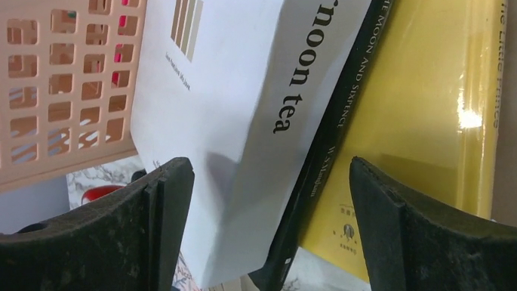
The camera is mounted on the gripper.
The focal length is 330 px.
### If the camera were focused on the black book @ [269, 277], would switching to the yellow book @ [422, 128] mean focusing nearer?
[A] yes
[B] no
A

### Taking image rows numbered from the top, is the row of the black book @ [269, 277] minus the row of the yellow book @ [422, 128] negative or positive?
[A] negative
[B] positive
B

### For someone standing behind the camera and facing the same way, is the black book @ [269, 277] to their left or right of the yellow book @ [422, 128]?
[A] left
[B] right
A

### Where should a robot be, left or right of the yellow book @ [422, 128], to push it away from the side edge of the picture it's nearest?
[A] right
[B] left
A

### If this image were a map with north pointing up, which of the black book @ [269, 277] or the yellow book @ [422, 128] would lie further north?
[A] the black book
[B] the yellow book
B

